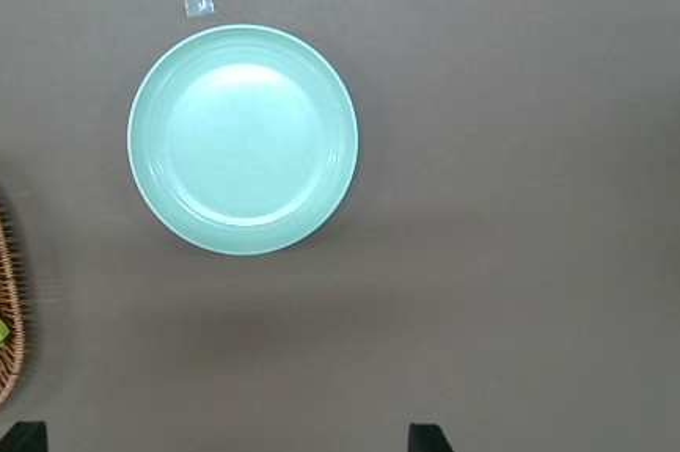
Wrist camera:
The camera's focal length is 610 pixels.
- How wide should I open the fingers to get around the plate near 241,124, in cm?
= 19.9
